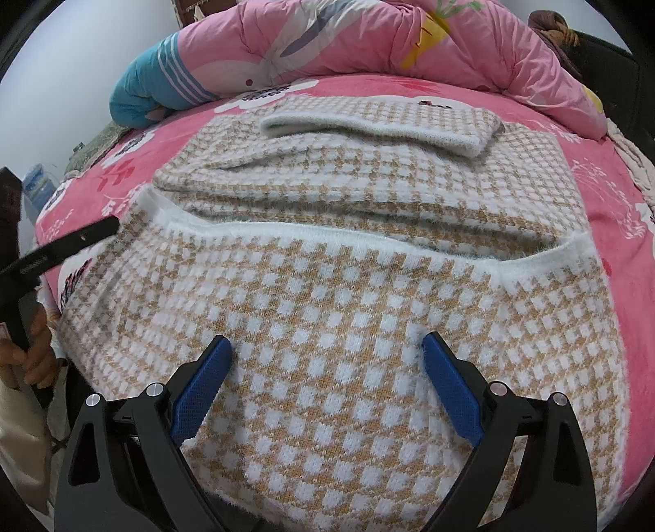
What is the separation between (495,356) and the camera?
0.09 metres

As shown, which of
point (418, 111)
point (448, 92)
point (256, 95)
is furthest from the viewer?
point (256, 95)

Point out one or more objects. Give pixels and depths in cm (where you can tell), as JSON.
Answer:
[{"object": "checked sweater", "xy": [348, 311], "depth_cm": 11.6}, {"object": "rolled pink quilt", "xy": [368, 37]}, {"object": "pink flowered bed", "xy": [606, 196]}]

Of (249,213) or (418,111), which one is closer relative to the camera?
(249,213)

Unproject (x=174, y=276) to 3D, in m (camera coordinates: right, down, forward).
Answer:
(-0.106, 0.004, 0.154)

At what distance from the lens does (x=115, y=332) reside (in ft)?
0.44

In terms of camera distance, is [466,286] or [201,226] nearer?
[466,286]

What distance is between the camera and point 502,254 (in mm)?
120

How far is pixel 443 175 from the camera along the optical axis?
0.15 m

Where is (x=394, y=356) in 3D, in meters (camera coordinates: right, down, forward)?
(0.030, 0.037, 0.103)

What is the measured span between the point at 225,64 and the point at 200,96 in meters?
0.13

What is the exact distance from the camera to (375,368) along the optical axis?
10.1cm

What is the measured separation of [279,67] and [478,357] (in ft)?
2.31

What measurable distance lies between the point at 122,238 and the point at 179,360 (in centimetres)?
15.9

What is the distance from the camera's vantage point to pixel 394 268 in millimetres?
122

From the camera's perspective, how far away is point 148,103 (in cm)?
51.7

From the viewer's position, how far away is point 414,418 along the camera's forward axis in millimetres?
84

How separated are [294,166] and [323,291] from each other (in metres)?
0.11
